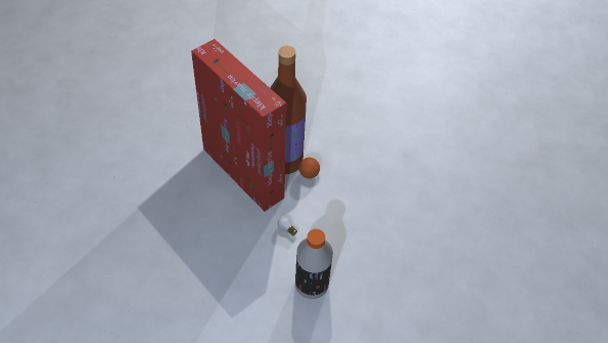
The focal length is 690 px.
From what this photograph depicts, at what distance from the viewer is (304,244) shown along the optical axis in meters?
1.140

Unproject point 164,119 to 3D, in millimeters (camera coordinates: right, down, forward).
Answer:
(-299, -111, 1467)

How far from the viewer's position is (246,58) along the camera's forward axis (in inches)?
62.46

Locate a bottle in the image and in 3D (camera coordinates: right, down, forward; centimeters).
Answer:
[313, 265], at (1.5, 15.5, 113.6)

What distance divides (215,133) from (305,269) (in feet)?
1.110

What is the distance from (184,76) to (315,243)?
2.027 ft

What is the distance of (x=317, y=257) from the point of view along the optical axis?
1129 mm

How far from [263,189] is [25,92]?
2.002 ft

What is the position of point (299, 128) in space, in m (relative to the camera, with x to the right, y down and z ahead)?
(-0.008, -0.081, 1.294)

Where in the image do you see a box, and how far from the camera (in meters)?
(241, 123), 1.194 meters

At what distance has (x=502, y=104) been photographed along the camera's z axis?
1.528 meters

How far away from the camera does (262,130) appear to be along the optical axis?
1142 millimetres

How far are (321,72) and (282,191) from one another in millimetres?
367

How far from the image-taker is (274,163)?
1.236 metres

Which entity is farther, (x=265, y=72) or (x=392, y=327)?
(x=265, y=72)

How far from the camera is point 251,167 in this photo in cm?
126.4

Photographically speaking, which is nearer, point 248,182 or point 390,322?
point 390,322

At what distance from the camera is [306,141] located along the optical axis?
1443 millimetres

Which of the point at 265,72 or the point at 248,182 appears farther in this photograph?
the point at 265,72

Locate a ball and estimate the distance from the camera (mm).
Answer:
(309, 168), 1354 mm
